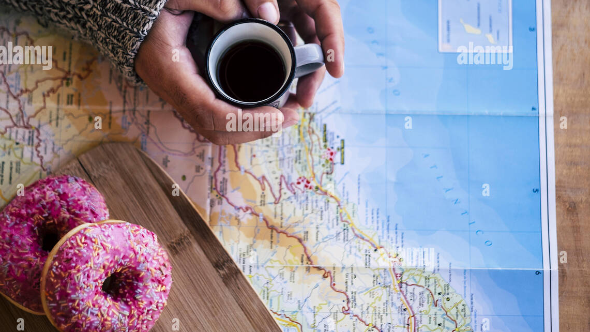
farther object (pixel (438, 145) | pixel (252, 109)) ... Pixel (438, 145)
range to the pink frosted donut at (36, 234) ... 419 mm
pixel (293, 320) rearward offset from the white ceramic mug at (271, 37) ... 67 mm
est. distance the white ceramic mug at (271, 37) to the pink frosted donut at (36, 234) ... 207 mm
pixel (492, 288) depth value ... 474 mm
